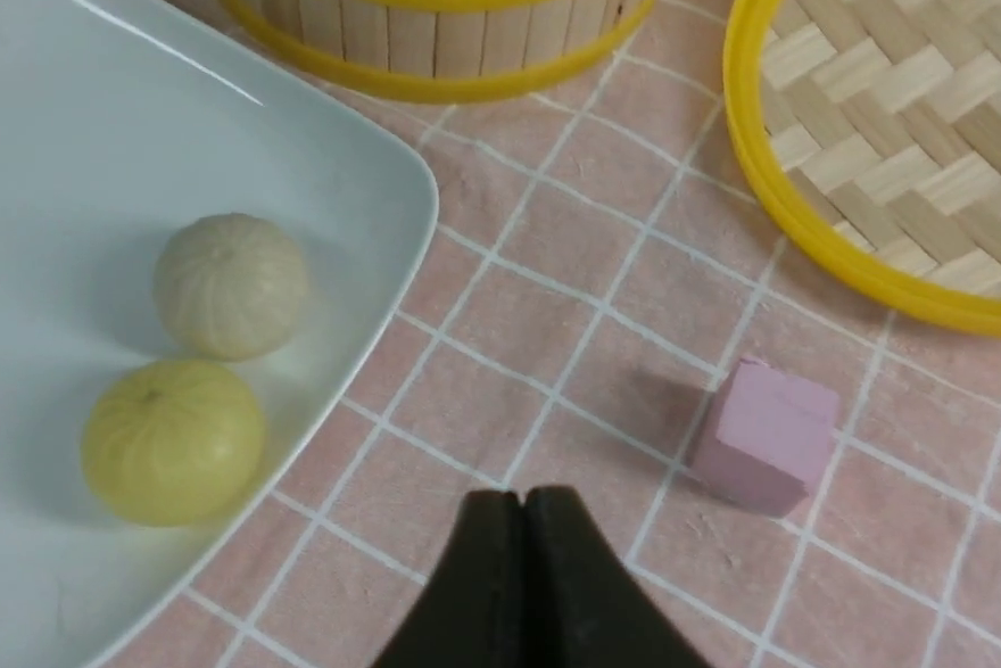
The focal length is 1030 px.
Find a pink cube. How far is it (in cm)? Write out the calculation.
Pixel: (764, 442)
Edge pixels: (739, 504), (795, 376)
Apparent size = √((795 − 739)² + (504 − 376)²) = 140 px
Actual size ≈ 4.8 cm
Distance = focal length × actual size / apparent size = 1030 × 4.8 / 140 = 35.3 cm
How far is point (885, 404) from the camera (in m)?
0.373
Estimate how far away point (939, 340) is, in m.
0.388
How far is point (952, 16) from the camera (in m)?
0.438
